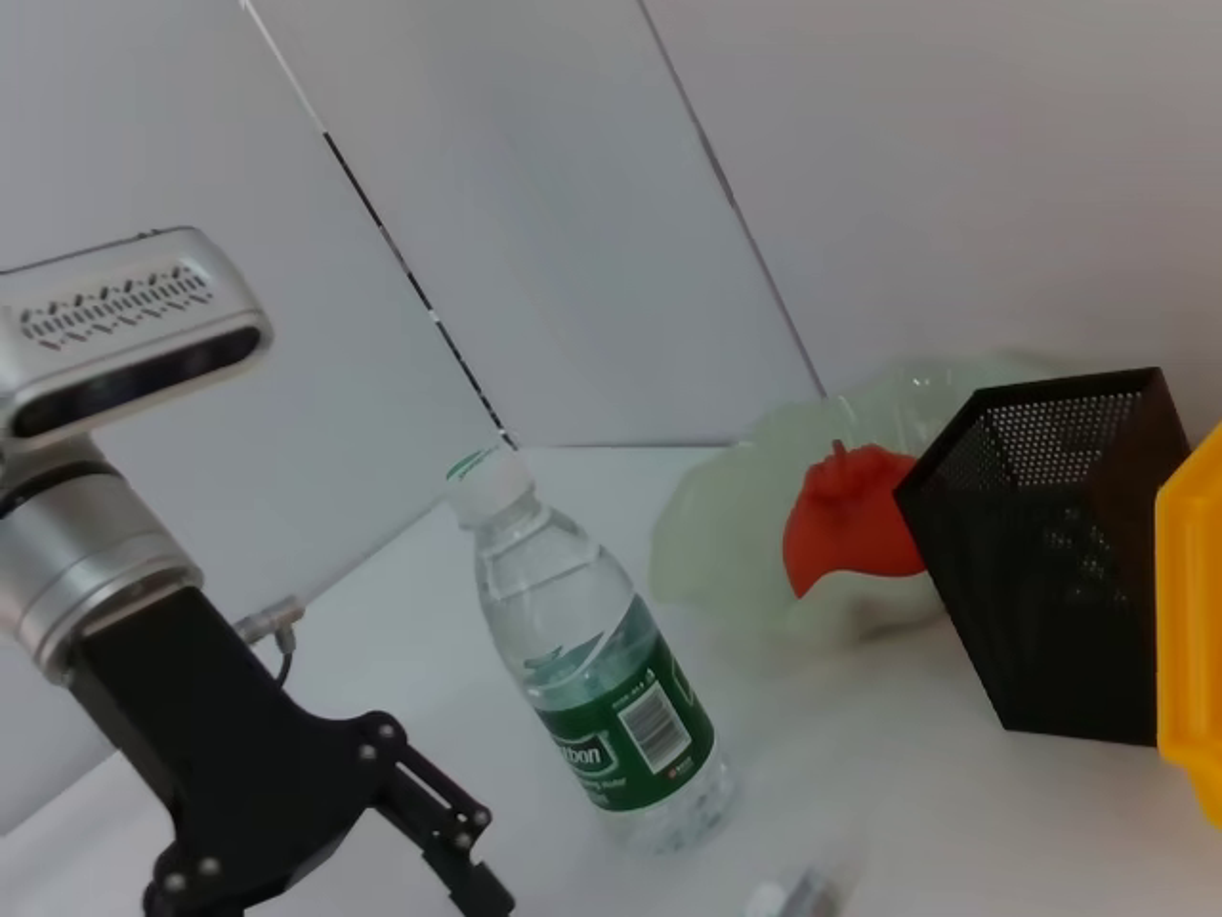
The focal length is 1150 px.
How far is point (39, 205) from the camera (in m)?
0.834
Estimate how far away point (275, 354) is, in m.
0.936
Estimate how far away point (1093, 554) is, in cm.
36.7
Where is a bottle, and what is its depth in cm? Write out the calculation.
Pixel: (579, 640)
Edge pixels: (465, 459), (702, 837)
Size in pixels = sqrt((702 - 465)^2 + (837 - 459)^2) = 446 px
Actual size ≈ 18.2 cm
Distance from the camera = focal length * actual size / size in pixels = 1150 * 18.2 / 446 = 46.9 cm
